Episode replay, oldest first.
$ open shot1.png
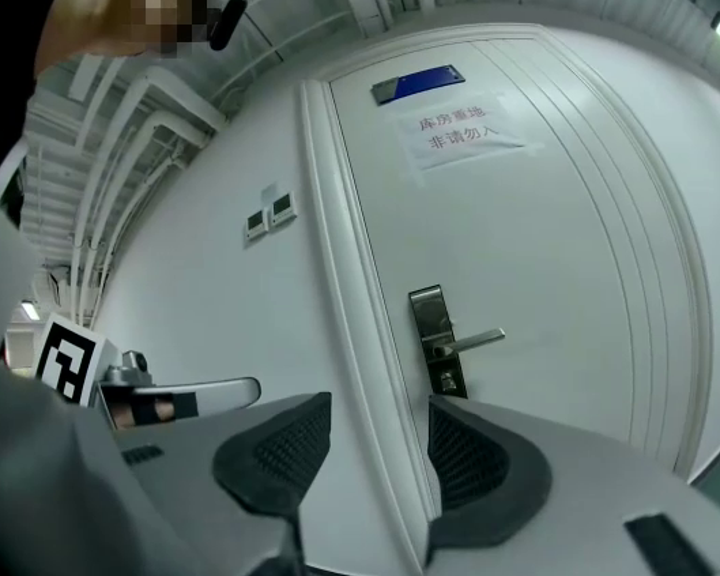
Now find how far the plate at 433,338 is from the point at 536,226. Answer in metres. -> 0.344 metres
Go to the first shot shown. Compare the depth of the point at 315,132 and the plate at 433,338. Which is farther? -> the point at 315,132
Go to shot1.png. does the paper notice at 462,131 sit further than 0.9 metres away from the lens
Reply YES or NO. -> NO
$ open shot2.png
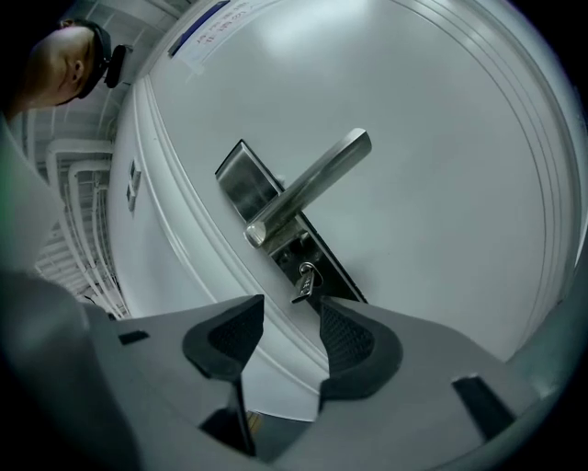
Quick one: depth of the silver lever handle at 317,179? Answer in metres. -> 0.090 metres
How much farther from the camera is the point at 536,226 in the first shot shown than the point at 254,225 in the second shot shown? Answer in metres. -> 0.236 metres
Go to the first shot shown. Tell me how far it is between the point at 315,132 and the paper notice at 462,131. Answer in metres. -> 0.433 metres
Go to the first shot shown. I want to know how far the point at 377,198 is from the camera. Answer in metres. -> 0.492 metres
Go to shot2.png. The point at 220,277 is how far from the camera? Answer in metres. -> 0.222 metres
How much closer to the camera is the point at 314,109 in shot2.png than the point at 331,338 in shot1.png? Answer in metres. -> 0.351 metres
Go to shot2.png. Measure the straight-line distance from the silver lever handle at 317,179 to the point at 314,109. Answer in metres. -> 0.123 metres
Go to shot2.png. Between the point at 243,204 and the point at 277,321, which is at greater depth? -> the point at 277,321
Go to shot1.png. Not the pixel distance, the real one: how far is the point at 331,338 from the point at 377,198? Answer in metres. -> 0.363 metres
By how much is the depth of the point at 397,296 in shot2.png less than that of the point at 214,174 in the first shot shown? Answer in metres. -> 0.645 metres
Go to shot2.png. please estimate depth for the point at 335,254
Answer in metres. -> 0.167 metres
